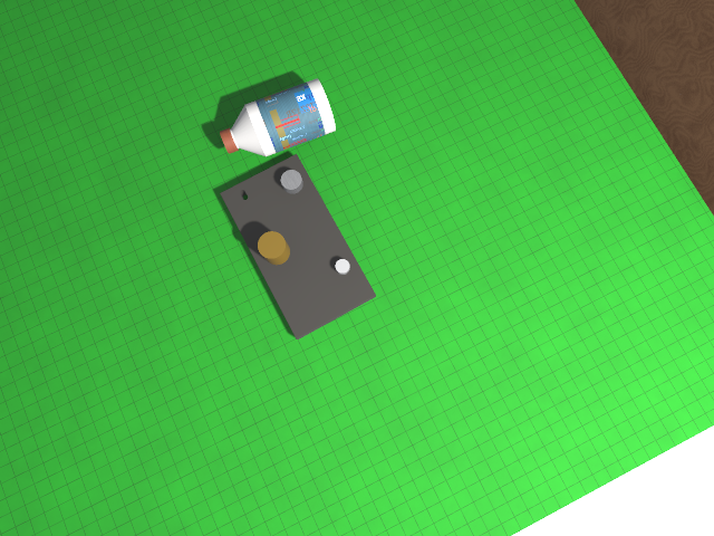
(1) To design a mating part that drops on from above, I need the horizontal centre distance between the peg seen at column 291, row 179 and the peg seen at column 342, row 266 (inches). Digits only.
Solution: 5.1
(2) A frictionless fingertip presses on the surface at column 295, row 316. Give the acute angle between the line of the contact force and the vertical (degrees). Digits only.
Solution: 0
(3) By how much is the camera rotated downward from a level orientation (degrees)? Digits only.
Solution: 79
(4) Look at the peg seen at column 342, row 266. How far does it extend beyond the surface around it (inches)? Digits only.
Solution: 0.5
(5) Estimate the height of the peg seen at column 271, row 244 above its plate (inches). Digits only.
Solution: 1.5
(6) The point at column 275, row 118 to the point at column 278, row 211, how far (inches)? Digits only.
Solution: 4.5
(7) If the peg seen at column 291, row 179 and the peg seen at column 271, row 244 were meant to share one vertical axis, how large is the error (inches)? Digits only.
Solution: 3.6
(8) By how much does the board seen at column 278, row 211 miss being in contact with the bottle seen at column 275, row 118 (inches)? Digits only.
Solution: 0.4
